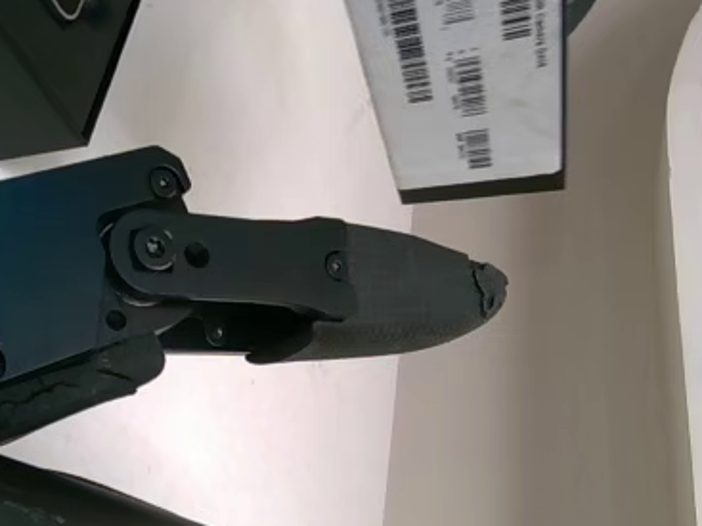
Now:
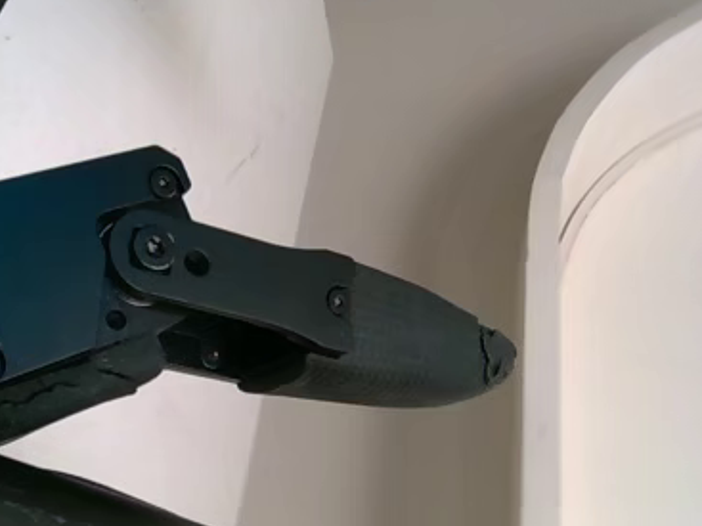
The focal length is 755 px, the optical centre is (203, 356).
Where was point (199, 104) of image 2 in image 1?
[316, 49]
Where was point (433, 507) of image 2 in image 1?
[584, 442]
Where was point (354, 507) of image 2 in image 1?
[499, 448]
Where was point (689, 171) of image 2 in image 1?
out of view
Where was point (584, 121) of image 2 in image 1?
out of view
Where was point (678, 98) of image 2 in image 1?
out of view
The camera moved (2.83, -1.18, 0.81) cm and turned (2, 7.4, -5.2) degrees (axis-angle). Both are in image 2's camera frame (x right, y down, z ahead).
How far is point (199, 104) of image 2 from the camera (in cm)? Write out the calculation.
Match in image 1: (316, 49)
Lens distortion: small
With the camera's turn undone = (316, 49) rotated by (-2, -7.4, 5.2) degrees = (242, 90)
Parallax in x = 242 − 199 = 43 px
Pixels from centre = 242 − 203 = 39 px
Depth = (focal length × move right − pixels from centre × move ahead) / parallax = (755 × 2.83 − 39 × 0.81) / 43 = (2136.65 − 31.59) / 43 = 2105.06 / 43 = 49.0 cm
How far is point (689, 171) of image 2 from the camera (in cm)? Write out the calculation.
Match in image 1: out of view, so can't triangulate
Depth ≈ 73.4 cm
